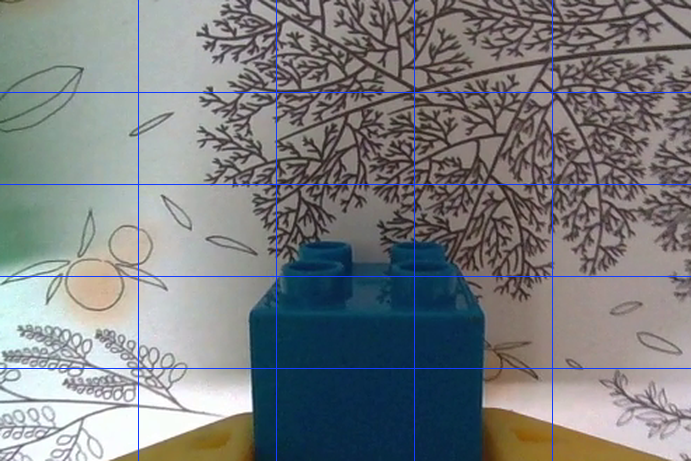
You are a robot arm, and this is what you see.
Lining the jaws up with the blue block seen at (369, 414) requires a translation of 1 mm left and 16 mm up.
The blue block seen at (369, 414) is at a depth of 76 mm.
